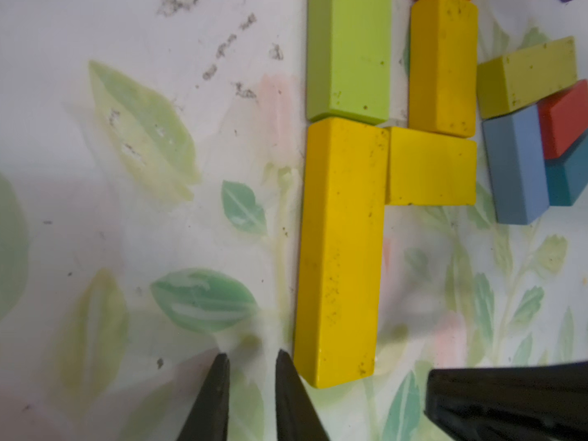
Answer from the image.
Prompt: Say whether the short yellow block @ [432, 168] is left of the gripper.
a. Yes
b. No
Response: b

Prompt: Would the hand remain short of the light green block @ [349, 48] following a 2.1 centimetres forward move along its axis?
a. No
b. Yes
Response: b

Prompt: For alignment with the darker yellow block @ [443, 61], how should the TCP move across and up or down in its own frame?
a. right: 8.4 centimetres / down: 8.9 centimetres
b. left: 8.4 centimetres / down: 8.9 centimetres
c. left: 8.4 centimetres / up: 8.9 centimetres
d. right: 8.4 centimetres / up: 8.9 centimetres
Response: d

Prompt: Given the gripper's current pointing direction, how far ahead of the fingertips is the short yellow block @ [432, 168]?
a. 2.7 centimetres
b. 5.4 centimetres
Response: b

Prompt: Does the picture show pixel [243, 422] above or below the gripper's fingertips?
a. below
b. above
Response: a

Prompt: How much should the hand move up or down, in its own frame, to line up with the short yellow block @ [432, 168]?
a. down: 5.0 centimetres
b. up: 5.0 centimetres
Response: b

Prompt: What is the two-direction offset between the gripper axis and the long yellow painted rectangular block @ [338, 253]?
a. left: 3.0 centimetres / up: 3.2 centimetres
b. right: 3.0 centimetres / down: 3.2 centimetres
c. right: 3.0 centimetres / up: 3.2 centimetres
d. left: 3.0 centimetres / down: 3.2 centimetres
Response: c

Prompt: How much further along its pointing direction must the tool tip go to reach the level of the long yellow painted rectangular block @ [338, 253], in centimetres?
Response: 2.0 centimetres

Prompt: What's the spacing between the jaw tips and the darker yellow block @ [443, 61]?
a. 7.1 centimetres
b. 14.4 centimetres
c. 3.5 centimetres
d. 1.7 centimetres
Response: b

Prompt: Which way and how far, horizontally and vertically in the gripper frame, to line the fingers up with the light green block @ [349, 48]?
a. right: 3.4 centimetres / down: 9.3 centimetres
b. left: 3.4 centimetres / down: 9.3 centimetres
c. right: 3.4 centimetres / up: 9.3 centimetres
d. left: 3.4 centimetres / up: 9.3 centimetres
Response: c

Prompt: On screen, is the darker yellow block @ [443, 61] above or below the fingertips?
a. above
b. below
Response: a

